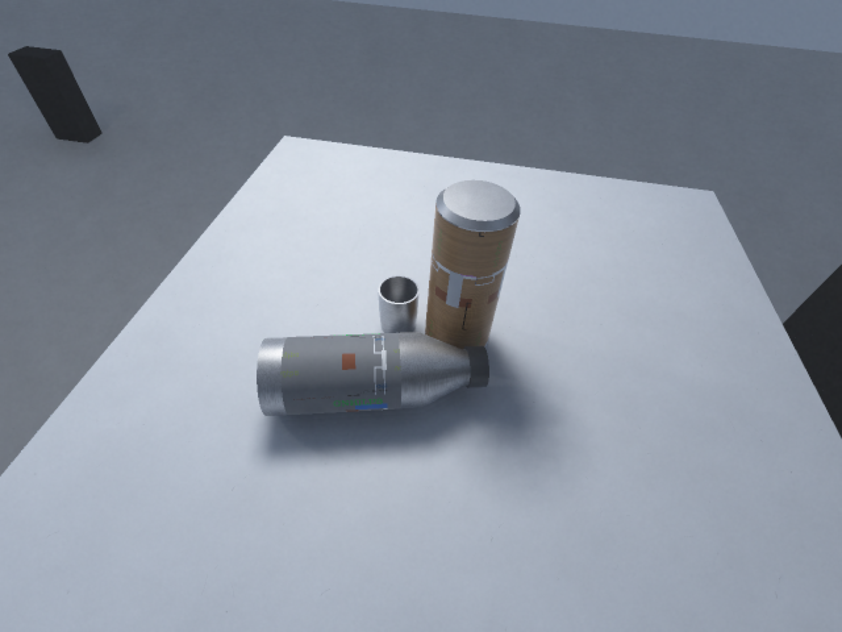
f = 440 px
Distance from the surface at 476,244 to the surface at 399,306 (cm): 9.5 centimetres
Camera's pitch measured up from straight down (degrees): 42°
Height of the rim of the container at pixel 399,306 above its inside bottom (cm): 3.9 centimetres
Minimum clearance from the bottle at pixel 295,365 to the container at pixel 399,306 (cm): 2.4 centimetres
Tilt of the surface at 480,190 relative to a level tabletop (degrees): 0°
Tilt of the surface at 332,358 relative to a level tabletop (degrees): 14°
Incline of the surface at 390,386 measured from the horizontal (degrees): 58°
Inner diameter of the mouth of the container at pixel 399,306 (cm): 3.0 centimetres
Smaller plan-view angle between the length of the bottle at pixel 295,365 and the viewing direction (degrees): 82°
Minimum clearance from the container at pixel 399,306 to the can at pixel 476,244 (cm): 0.8 centimetres
